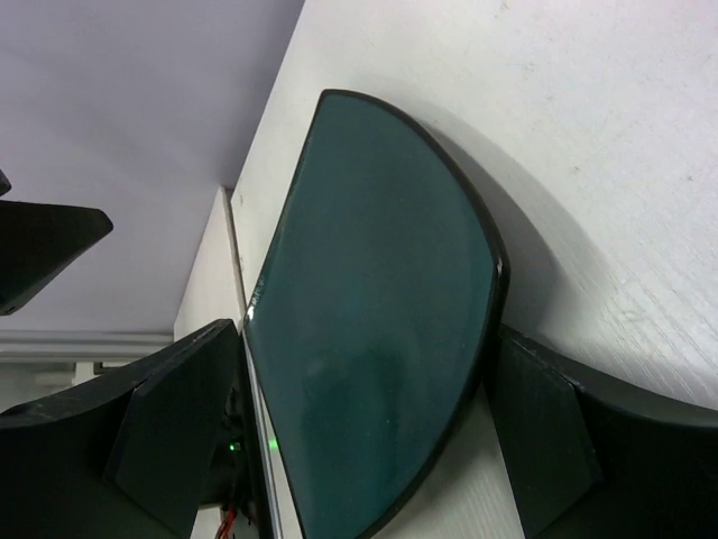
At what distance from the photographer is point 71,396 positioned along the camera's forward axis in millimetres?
83

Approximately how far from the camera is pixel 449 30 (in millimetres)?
191

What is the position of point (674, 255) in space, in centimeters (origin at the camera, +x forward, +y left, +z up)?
(10.8, -7.9, 0.3)

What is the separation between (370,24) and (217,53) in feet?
0.664

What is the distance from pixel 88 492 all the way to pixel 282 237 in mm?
214

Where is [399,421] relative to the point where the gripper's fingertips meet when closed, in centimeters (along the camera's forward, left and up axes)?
(1.1, -1.6, -3.5)

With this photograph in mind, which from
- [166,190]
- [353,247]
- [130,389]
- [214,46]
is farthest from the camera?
[166,190]

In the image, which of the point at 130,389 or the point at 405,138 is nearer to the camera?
the point at 130,389

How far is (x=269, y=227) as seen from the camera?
0.356 m

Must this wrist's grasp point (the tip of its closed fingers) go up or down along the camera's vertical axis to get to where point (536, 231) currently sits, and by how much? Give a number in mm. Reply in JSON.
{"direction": "up", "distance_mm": 32}

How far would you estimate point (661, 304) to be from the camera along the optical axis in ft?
0.357

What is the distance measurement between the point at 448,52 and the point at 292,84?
19.2 cm

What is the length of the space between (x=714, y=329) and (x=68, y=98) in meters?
0.472

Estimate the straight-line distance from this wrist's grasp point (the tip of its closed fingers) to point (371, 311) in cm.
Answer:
3.6

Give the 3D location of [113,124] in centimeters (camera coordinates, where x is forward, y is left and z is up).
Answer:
(41.6, 22.9, 13.6)

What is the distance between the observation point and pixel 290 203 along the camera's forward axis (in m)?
0.271

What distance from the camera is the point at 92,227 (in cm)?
23.2

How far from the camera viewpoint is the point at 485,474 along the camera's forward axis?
0.149 metres

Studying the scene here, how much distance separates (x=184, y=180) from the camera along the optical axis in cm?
48.5

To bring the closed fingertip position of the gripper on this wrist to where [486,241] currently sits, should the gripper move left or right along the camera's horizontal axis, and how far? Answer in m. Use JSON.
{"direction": "right", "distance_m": 0.038}

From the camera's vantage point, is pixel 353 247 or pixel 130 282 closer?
pixel 353 247

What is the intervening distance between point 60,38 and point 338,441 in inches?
15.06

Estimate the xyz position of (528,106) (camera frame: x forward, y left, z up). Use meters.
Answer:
(0.151, -0.060, 0.055)

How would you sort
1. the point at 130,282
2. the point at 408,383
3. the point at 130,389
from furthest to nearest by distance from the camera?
the point at 130,282 > the point at 408,383 > the point at 130,389

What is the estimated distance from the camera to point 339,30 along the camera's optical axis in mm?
287

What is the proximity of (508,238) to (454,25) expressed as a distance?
0.334 ft

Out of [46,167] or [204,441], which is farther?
[46,167]
